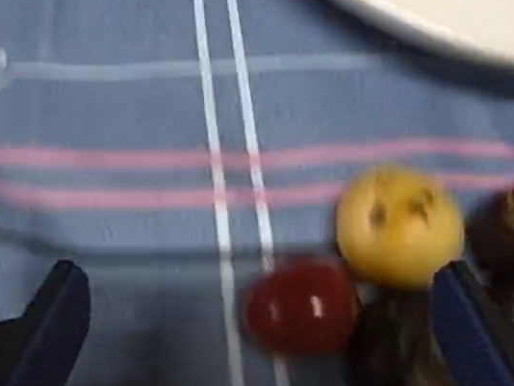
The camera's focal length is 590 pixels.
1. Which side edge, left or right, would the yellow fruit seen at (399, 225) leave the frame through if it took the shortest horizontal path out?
Right.
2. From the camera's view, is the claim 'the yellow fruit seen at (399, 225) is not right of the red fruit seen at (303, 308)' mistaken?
Yes.
